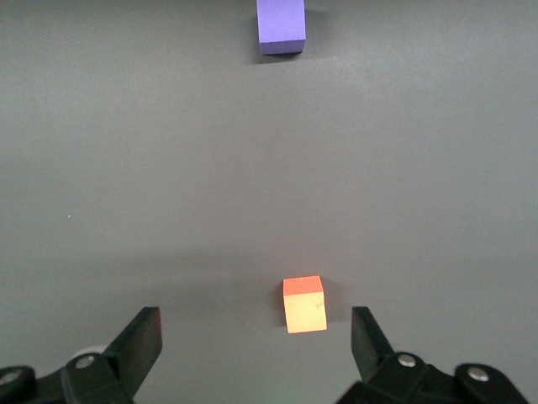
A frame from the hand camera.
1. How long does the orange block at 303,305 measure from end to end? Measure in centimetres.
8.5 cm.
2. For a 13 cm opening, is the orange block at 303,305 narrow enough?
Yes.
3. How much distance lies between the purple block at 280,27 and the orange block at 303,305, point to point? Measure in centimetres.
39.0 cm.
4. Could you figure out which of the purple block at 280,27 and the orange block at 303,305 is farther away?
The orange block.
